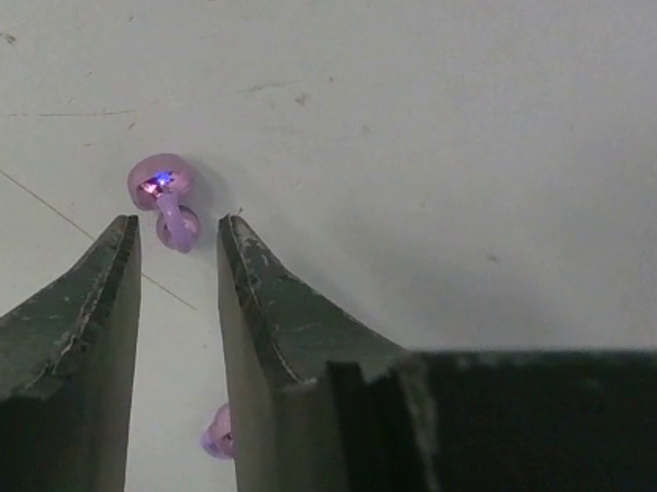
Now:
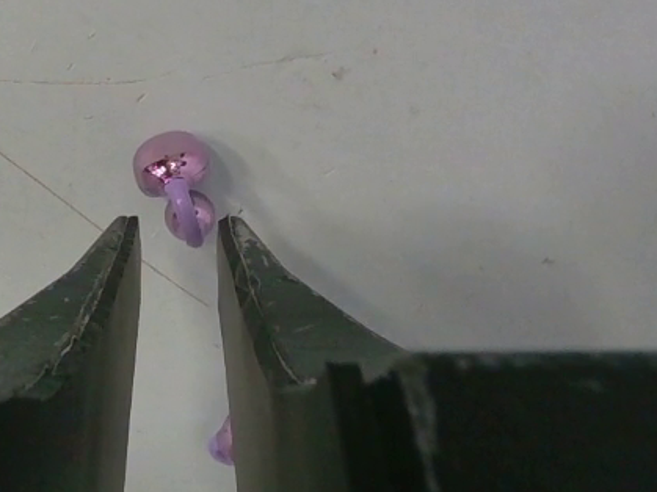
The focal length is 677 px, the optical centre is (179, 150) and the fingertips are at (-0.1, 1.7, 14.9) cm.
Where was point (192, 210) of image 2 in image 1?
[181, 221]
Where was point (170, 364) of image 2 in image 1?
[161, 365]
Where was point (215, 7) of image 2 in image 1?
[194, 46]
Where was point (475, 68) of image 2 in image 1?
[419, 91]
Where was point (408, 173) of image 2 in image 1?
[366, 184]
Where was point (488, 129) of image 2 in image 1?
[434, 144]
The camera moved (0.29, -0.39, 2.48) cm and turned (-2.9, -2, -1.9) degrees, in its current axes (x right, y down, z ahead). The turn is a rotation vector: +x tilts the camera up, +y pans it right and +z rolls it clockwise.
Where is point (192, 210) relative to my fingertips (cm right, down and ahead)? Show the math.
In image 1: (181, 221)
Lens distortion: small
Without the rotation = (181, 221) rotated by (2.9, 2, 1.9) degrees = (203, 187)
Shift in y = 187 - 210 = -23 px
Pixels from centre = 187 - 150 = 37 px
Depth = (focal length * move down - pixels from centre * move ahead) / shift = (677 * (-0.39) - 37 * 2.48) / (-23) = (-264.03 - 91.76) / (-23) = -355.79 / (-23) = 15.5 cm
Right of the camera = (x - centre x) * depth / focal length = (192 - 179) * 15.5 / 677 = 0.3 cm
Down from the camera = (y - centre y) * depth / focal length = (210 - 150) * 15.5 / 677 = 1.4 cm
Offset = (right, down, depth) - fingertips = (0.3, 1.4, 15.5) - (-0.1, 1.7, 14.9) = (0.4, -0.3, 0.6) cm
Would closing now pinch that exact spot? maybe
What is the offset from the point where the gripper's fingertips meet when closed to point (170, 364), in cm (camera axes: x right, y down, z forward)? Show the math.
In image 1: (161, 365)
Lens distortion: small
Without the rotation = (161, 365) rotated by (2.9, 2, 1.9) degrees = (178, 327)
Shift in y = 327 - 364 = -37 px
Pixels from centre = 327 - 150 = 177 px
Depth = (focal length * move down - pixels from centre * move ahead) / shift = (677 * (-0.39) - 177 * 2.48) / (-37) = (-264.03 - 438.96) / (-37) = -702.99 / (-37) = 19.0 cm
Right of the camera = (x - centre x) * depth / focal length = (170 - 179) * 19.0 / 677 = -0.3 cm
Down from the camera = (y - centre y) * depth / focal length = (364 - 150) * 19.0 / 677 = 6.0 cm
Offset = (right, down, depth) - fingertips = (-0.3, 6.0, 19.0) - (-0.1, 1.7, 14.9) = (-0.2, 4.3, 4.1) cm
Would closing now pinch that exact spot? no
